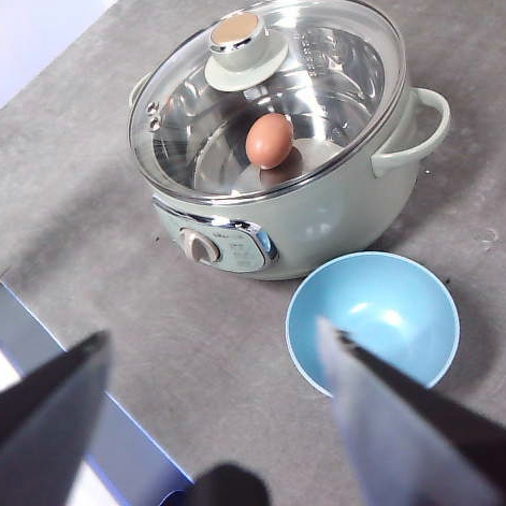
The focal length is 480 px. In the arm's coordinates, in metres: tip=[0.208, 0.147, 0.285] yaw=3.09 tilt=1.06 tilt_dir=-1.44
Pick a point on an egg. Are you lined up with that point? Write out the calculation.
Egg: pixel (270, 139)
Where the gripper would land if it went straight down: below the picture
Gap right in the picture ≈ -0.009 m
Gap up in the picture ≈ 0.293 m
Picture right, in the arm's axes = (cos(yaw), sin(yaw)) = (cos(3.09), sin(3.09)) = (-0.999, 0.052)
Picture up, in the arm's axes = (-sin(yaw), cos(yaw)) = (-0.052, -0.999)
Move = gap right × picture right + gap up × picture up = -0.009 × (-0.999, 0.052) + 0.293 × (-0.052, -0.999) = (-0.006, -0.293) m
Goal = tip + move = (0.208, 0.147) + (-0.006, -0.293) = (0.202, -0.146) m
Distance to move = √((-0.006)² + (-0.293)²) = 0.293 m
Lined up (within 0.02 m)? 0.293 ≥ 0.02, so no
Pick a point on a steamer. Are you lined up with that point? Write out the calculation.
Steamer: pixel (318, 222)
Where the gripper would land if it went straight down: below the picture
Gap right in the picture ≈ 0.023 m
Gap up in the picture ≈ 0.181 m
Picture right, in the arm's axes = (cos(yaw), sin(yaw)) = (cos(3.09), sin(3.09)) = (-0.999, 0.052)
Picture up, in the arm's axes = (-sin(yaw), cos(yaw)) = (-0.052, -0.999)
Move = gap right × picture right + gap up × picture up = 0.023 × (-0.999, 0.052) + 0.181 × (-0.052, -0.999) = (-0.032, -0.180) m
Goal = tip + move = (0.208, 0.147) + (-0.032, -0.180) = (0.176, -0.033) m
Distance to move = √((-0.032)² + (-0.180)²) = 0.183 m
Lined up (within 0.02 m)? 0.183 ≥ 0.02, so no
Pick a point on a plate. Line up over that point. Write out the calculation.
Plate: pixel (373, 317)
Where the gripper would land if it went straight down: below the picture
Gap right in the picture ≈ 0.051 m
Gap up in the picture ≈ 0.139 m
Picture right, in the arm's axes = (cos(yaw), sin(yaw)) = (cos(3.09), sin(3.09)) = (-0.999, 0.052)
Picture up, in the arm's axes = (-sin(yaw), cos(yaw)) = (-0.052, -0.999)
Move = gap right × picture right + gap up × picture up = 0.051 × (-0.999, 0.052) + 0.139 × (-0.052, -0.999) = (-0.058, -0.136) m
Goal = tip + move = (0.208, 0.147) + (-0.058, -0.136) = (0.150, 0.011) m
Distance to move = √((-0.058)² + (-0.136)²) = 0.148 m
Already lined up (within 0.02 m)? 0.148 ≥ 0.02, so no
